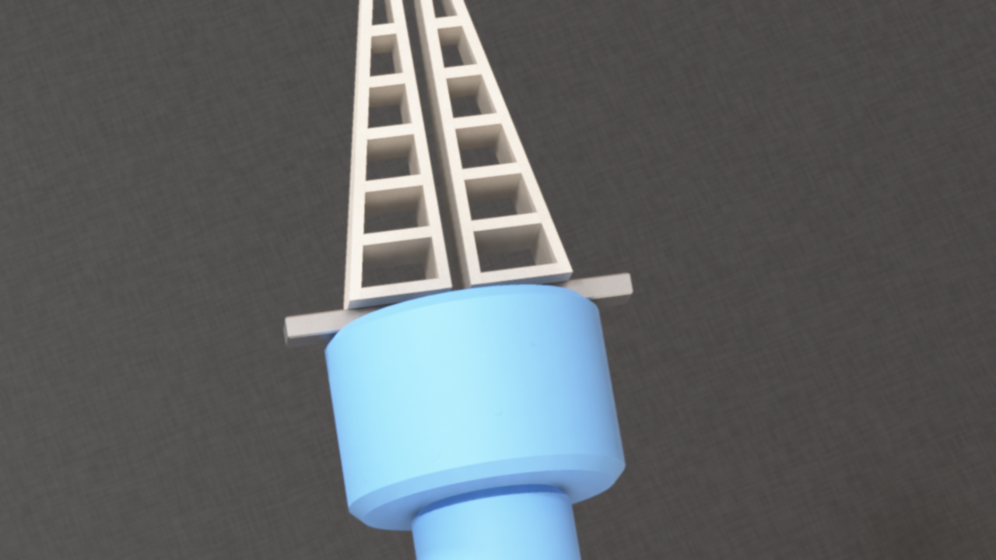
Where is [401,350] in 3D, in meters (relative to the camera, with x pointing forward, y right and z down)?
(0.844, -0.025, 0.018)

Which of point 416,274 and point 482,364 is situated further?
point 416,274

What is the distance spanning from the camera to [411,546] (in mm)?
1747

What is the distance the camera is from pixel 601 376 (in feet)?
2.827

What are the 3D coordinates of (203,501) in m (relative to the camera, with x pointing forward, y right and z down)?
(1.759, -0.160, 0.121)

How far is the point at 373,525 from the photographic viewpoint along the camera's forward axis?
0.876 m

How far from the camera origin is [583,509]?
1755 millimetres

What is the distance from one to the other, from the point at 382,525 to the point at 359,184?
9.3cm

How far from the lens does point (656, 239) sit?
182.0cm

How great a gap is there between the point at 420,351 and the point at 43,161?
1033mm

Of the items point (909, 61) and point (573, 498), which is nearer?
point (573, 498)

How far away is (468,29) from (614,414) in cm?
11.6

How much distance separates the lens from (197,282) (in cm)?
181.2

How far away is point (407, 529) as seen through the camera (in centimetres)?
89.1

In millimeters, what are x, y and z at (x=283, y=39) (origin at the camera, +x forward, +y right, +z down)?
(1874, -124, -140)

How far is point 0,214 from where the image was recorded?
1.830m

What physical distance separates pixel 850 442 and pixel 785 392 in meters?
0.045

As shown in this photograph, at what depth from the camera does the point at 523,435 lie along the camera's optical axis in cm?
83.6

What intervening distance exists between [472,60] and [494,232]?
2.02 inches

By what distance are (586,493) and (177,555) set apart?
892mm
